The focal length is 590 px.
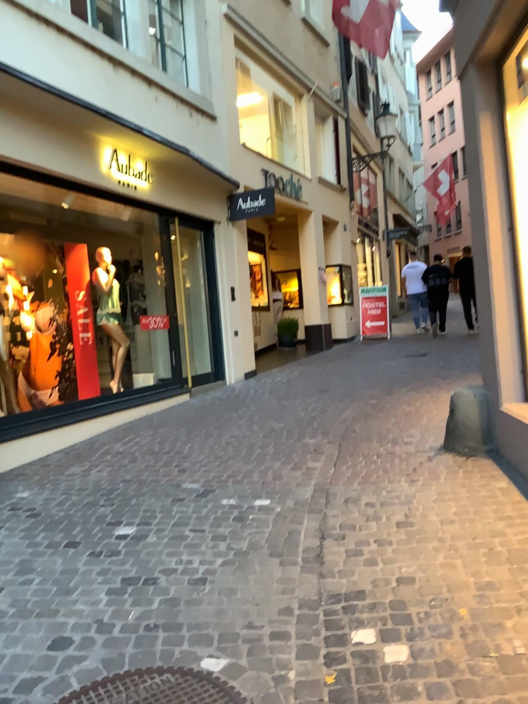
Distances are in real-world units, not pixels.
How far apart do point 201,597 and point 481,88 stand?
11.3 feet

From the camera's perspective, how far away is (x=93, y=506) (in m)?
3.72

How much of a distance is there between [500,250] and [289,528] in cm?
220

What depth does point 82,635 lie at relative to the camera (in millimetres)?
2283

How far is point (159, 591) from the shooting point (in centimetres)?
260

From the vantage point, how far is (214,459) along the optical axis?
4.67 m

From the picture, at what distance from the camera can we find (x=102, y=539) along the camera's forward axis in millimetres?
3186

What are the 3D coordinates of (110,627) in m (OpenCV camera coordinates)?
(-0.61, 1.12, 2.33)

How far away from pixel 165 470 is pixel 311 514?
1.46 m

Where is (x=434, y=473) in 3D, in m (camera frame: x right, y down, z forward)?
(1.14, 0.85, 3.88)

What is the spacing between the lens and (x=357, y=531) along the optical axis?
3.12m

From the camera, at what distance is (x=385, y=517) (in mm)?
3268

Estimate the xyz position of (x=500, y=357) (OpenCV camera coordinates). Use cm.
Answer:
(155, 9, 384)

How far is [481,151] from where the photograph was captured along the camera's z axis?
12.6 ft

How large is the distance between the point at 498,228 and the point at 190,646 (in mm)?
3035

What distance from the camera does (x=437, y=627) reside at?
7.15ft

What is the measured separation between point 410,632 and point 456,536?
2.86 feet
